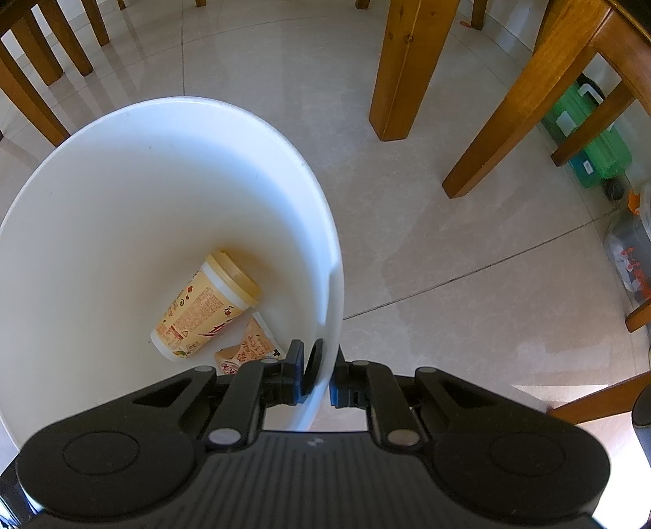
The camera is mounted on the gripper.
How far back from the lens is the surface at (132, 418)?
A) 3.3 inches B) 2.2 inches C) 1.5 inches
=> B) 2.2 inches
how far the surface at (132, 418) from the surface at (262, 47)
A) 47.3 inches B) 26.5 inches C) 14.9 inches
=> B) 26.5 inches
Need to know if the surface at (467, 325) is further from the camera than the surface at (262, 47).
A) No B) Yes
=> A) No
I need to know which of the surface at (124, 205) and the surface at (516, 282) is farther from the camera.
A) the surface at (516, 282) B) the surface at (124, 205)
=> A) the surface at (516, 282)
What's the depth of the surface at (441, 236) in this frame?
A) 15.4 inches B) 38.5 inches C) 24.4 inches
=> A) 15.4 inches
